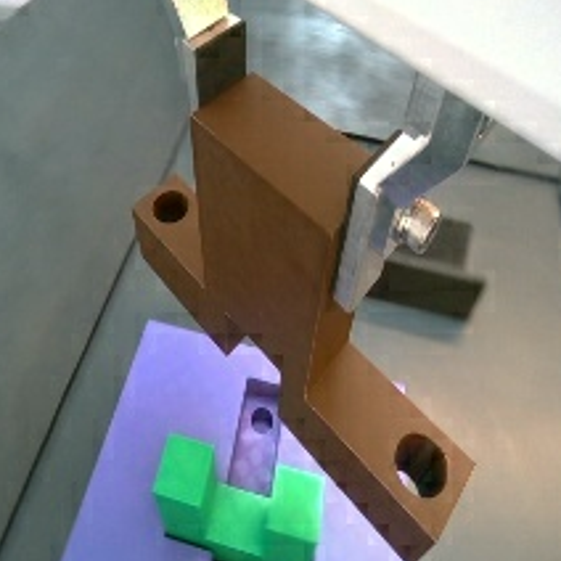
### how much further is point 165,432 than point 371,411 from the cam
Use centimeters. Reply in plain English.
My estimate is 13.4 centimeters.

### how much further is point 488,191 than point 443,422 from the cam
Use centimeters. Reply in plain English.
My estimate is 19.0 centimeters.

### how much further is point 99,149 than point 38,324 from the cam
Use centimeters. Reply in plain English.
My estimate is 10.5 centimeters.

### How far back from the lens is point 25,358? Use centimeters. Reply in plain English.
35.3 centimeters, roughly.

